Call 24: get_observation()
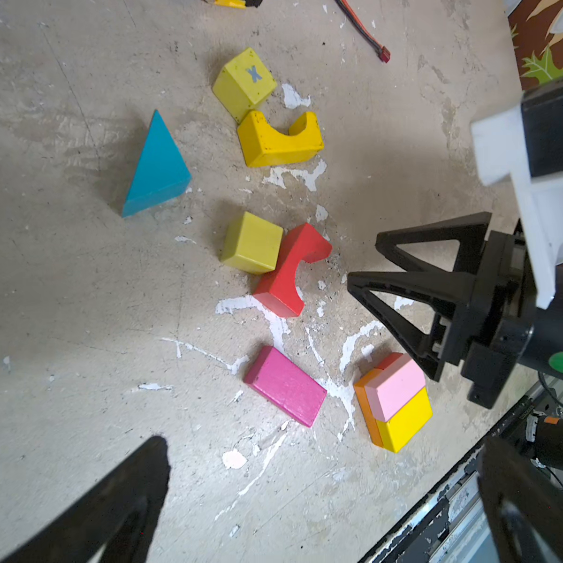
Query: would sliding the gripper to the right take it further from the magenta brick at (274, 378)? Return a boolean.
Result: true
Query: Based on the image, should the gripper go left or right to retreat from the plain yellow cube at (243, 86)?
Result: right
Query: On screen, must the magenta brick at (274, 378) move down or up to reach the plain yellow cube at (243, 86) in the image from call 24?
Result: up
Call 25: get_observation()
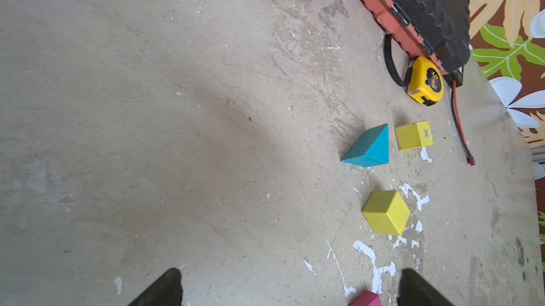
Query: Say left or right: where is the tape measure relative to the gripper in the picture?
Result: right
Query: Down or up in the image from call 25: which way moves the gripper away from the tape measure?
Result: down
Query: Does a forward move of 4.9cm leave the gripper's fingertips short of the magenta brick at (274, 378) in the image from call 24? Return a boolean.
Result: true
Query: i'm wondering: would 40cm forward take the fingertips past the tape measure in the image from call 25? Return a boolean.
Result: true
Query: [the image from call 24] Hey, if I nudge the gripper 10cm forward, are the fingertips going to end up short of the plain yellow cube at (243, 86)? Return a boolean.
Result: true
